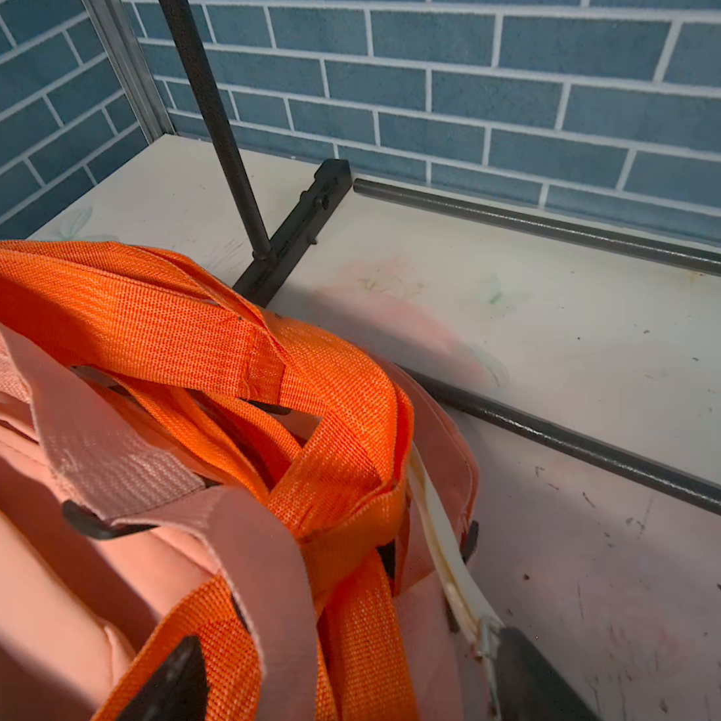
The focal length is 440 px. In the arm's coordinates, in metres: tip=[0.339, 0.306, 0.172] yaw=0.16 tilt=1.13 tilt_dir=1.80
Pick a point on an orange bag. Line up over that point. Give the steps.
Orange bag: at (120, 310)
Spot straight below the gripper: (389, 717)
Error right in the image ≈ -0.108 m
Error up in the image ≈ 0.139 m
Image right, in the arm's axes = (cos(yaw), sin(yaw)) = (cos(0.16), sin(0.16)) = (0.987, 0.159)
Image up, in the arm's axes = (-sin(yaw), cos(yaw)) = (-0.159, 0.987)
Move = error right × image right + error up × image up = -0.108 × (0.987, 0.159) + 0.139 × (-0.159, 0.987) = (-0.129, 0.120) m
Goal = tip + move = (0.339, 0.306) + (-0.129, 0.120) = (0.210, 0.426) m
Length of the move = √((-0.129)² + 0.120²) = 0.176 m
Lined up before the move (within 0.02 m)? 0.176 ≥ 0.02, so no
